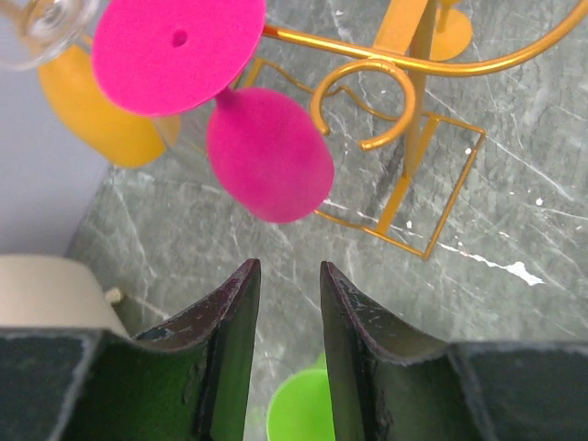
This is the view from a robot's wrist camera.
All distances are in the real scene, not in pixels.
dist point 304,47 to point 332,128:
13.3 centimetres
point 332,128 range from camera:
47.6 centimetres
more distant of point 304,47 / point 536,202:
point 304,47
